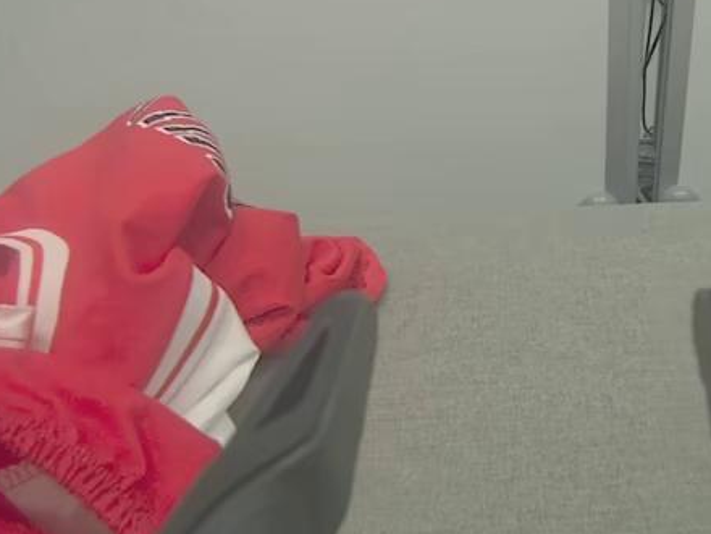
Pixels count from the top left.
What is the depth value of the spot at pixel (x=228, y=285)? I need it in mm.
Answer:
The spot at pixel (x=228, y=285) appears at a camera distance of 308 mm.
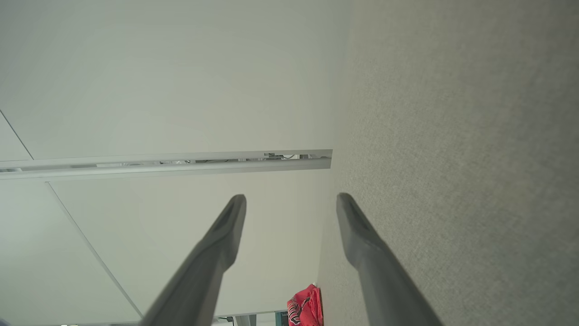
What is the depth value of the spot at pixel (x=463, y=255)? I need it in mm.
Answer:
The spot at pixel (x=463, y=255) appears at a camera distance of 112 mm.
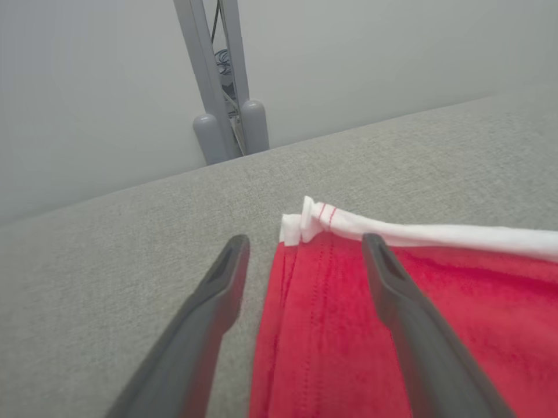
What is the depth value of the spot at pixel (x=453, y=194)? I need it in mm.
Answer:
The spot at pixel (x=453, y=194) appears at a camera distance of 183 mm.
